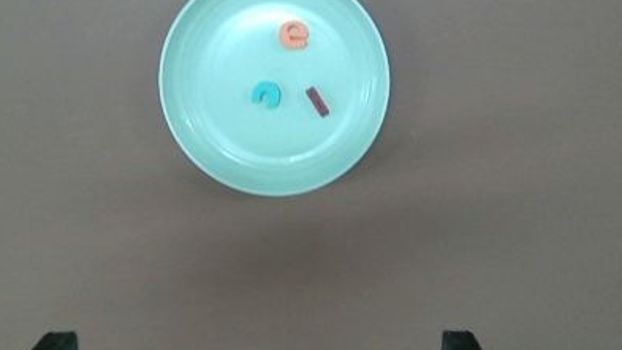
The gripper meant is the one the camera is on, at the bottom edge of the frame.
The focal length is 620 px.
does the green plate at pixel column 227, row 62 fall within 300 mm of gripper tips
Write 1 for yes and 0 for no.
0
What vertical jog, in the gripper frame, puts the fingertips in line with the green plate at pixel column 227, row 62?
up by 73 mm
